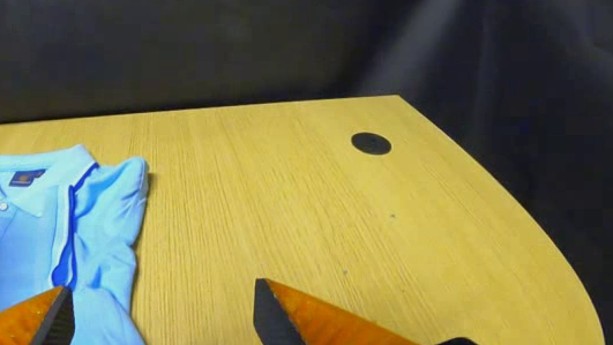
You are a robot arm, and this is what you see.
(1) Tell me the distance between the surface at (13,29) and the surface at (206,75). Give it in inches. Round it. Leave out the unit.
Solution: 11
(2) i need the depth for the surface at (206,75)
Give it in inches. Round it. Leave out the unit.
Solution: 19
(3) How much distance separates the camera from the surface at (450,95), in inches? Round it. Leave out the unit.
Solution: 30
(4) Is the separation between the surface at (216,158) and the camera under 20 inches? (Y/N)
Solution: Y
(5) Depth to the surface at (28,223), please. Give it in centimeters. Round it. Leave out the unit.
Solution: 27
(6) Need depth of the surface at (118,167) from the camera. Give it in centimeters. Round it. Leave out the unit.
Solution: 33
